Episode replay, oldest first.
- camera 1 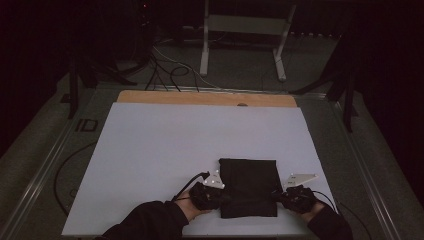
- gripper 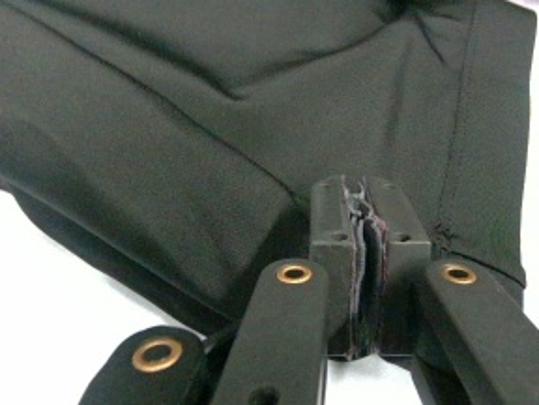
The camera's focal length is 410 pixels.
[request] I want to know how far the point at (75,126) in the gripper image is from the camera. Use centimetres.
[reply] 10.7
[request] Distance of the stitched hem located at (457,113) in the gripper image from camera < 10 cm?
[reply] No.
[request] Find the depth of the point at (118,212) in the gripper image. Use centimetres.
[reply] 10.2
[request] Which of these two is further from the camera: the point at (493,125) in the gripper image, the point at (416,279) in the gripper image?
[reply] point at (493,125) in the gripper image
